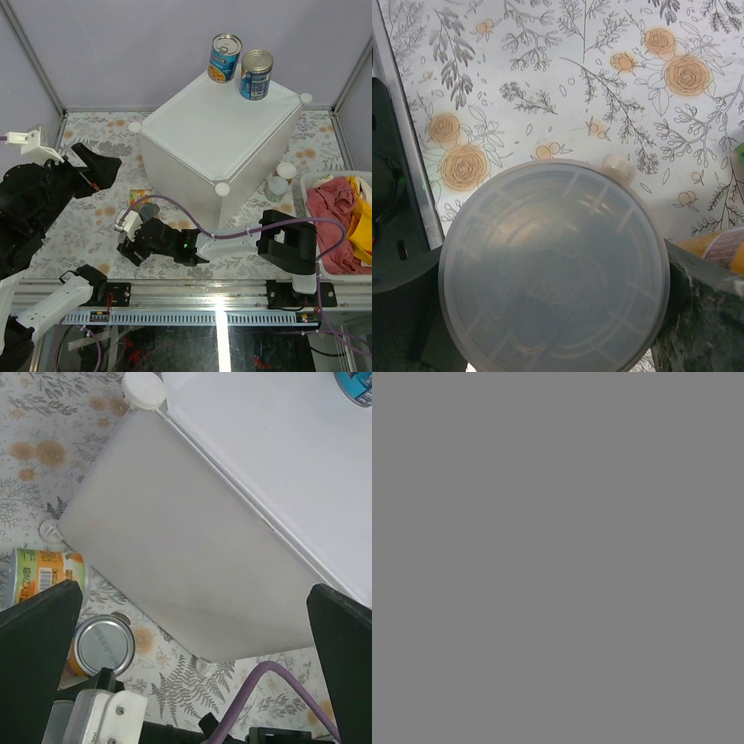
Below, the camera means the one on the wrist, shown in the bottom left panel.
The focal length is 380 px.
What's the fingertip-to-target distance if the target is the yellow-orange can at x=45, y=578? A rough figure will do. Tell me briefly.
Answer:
Around 34 cm, I'd say.
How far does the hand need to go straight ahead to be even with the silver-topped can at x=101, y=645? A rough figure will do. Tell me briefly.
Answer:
Roughly 8 cm.
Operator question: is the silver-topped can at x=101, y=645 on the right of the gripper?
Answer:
no
